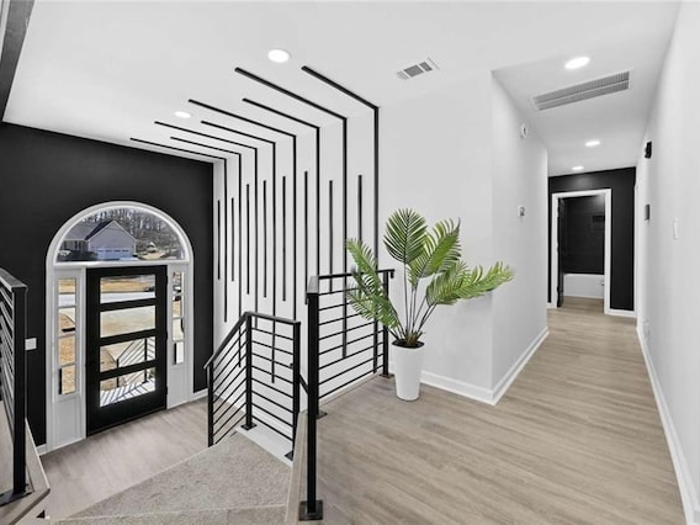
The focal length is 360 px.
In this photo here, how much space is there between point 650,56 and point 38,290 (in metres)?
6.89

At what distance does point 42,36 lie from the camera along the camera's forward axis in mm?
2469

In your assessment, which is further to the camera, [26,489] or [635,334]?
[635,334]

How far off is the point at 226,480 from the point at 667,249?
11.5 feet

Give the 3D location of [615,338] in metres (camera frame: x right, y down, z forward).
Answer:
(3.64, 1.04, 4.91)

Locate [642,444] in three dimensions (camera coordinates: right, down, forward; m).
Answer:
(1.85, 1.15, 2.26)

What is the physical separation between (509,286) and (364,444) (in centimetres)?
207

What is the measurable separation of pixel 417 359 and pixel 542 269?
2.98 metres

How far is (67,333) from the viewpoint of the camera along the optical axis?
194 inches

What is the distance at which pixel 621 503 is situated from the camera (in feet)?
5.77

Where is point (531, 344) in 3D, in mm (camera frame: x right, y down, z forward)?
(2154, 971, 4231)

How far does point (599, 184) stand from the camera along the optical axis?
6.86m

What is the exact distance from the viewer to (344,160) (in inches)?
158

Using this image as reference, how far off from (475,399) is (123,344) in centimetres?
524

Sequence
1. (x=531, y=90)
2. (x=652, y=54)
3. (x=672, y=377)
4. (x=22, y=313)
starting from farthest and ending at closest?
(x=531, y=90), (x=652, y=54), (x=672, y=377), (x=22, y=313)

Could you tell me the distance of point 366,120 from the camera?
3779 millimetres

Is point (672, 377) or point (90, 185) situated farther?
point (90, 185)

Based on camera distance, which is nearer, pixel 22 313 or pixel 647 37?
pixel 22 313

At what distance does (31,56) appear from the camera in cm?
271

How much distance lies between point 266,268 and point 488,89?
11.6 ft

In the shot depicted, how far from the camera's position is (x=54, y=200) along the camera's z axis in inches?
185

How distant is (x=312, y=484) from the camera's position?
1.68 meters

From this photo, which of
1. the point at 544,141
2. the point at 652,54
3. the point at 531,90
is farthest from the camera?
the point at 544,141
